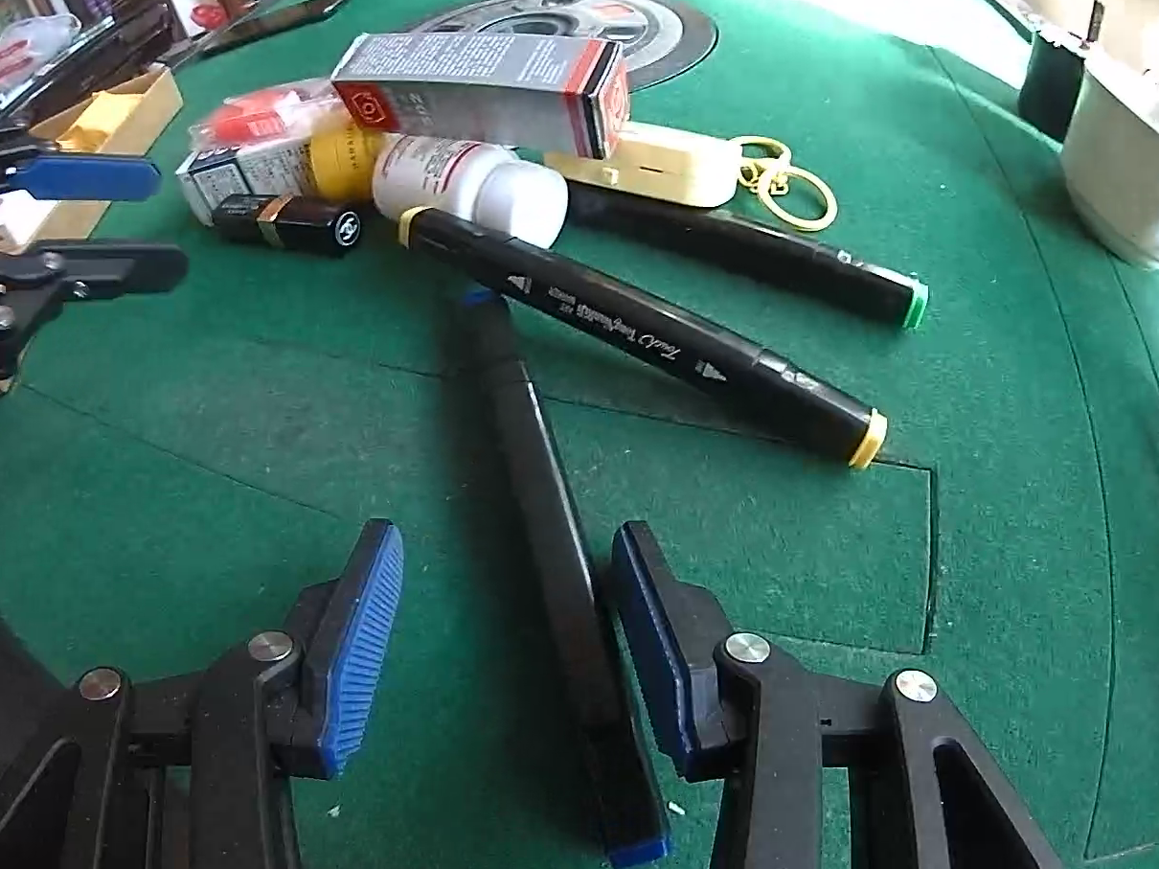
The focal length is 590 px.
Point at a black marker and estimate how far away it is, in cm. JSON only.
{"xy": [705, 354], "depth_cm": 13.5}
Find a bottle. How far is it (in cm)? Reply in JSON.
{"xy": [476, 182], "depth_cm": 17.0}
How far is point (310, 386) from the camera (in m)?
0.175
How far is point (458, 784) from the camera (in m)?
0.104
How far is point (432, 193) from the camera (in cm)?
17.4
